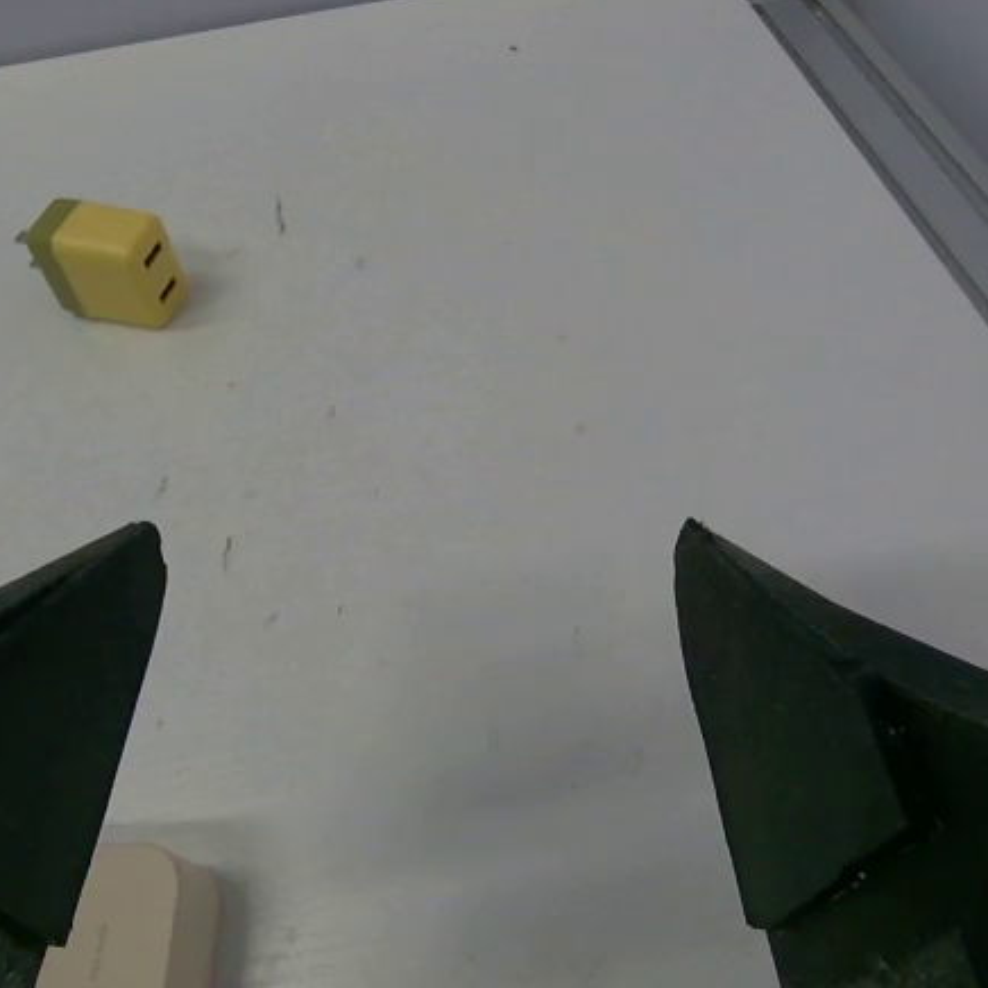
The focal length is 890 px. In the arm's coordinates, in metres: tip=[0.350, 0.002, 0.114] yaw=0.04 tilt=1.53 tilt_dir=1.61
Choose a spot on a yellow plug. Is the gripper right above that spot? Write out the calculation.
Yellow plug: pixel (112, 268)
Spot straight below the gripper: (470, 758)
Error right in the image ≈ -0.123 m
Error up in the image ≈ 0.165 m
Image right, in the arm's axes = (cos(yaw), sin(yaw)) = (cos(0.04), sin(0.04)) = (0.999, 0.040)
Image up, in the arm's axes = (-sin(yaw), cos(yaw)) = (-0.040, 0.999)
Move = error right × image right + error up × image up = -0.123 × (0.999, 0.040) + 0.165 × (-0.040, 0.999) = (-0.129, 0.160) m
New position = tip + move = (0.350, 0.002) + (-0.129, 0.160) = (0.221, 0.162) m
Distance to move = √((-0.129)² + 0.160²) = 0.206 m
Lined up (within 0.02 m)? 0.206 ≥ 0.02, so no
